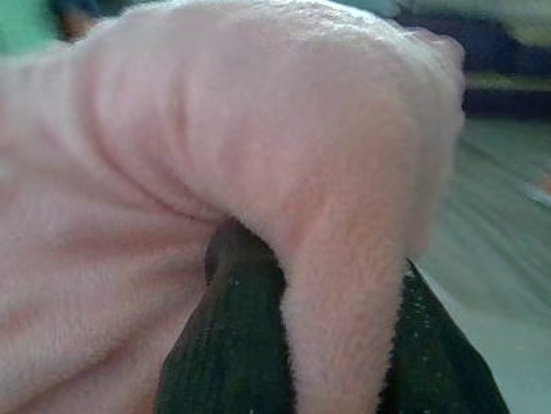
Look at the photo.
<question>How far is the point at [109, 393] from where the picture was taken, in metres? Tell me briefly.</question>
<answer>The camera sees the point at [109, 393] at a depth of 0.089 m.</answer>
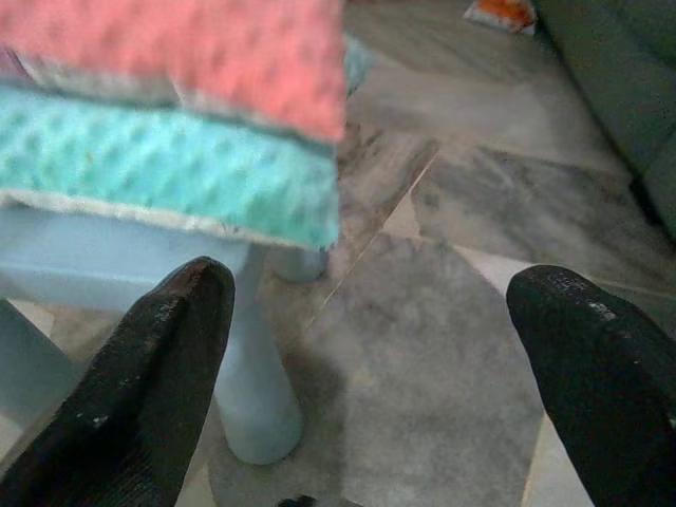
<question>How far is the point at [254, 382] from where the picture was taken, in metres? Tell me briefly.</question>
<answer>The camera sees the point at [254, 382] at a depth of 0.398 m.</answer>
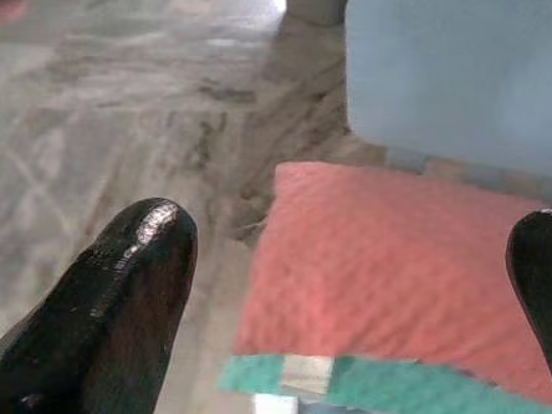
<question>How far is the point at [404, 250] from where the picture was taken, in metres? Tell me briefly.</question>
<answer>The camera sees the point at [404, 250] at a depth of 0.494 m.</answer>
